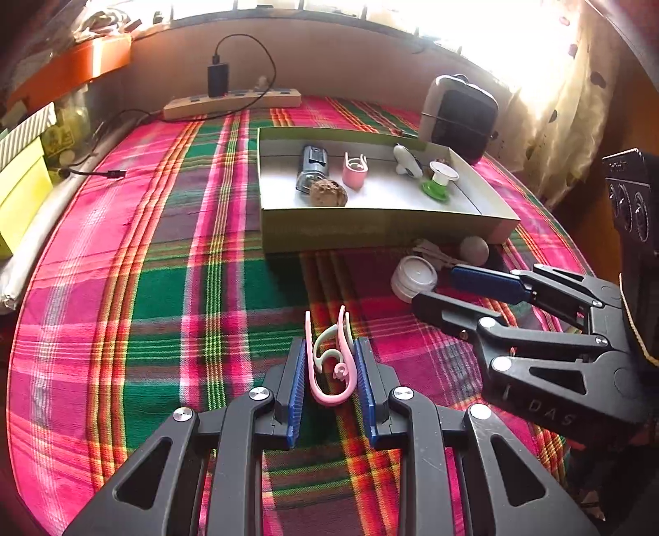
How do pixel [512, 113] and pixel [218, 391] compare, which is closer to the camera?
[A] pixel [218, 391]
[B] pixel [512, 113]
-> A
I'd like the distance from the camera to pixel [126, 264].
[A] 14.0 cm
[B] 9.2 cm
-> A
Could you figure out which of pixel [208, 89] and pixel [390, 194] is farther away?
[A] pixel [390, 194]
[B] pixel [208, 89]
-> B
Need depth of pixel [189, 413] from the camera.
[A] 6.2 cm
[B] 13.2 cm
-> A
